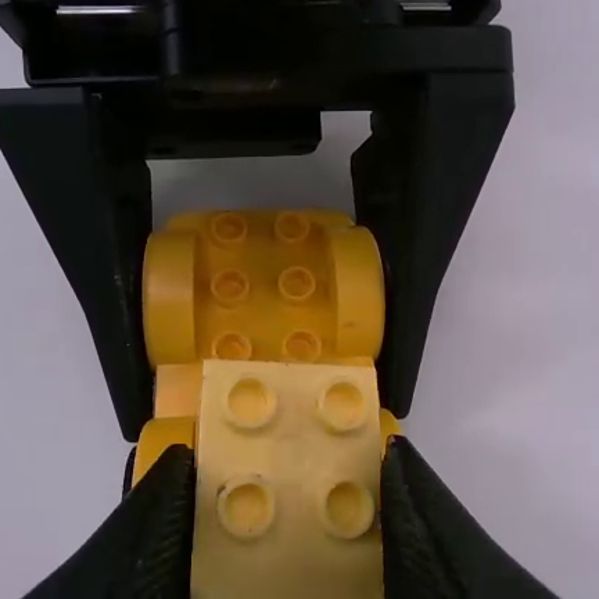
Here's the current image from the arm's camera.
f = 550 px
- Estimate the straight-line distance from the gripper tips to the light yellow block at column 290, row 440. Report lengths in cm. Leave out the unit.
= 0.6
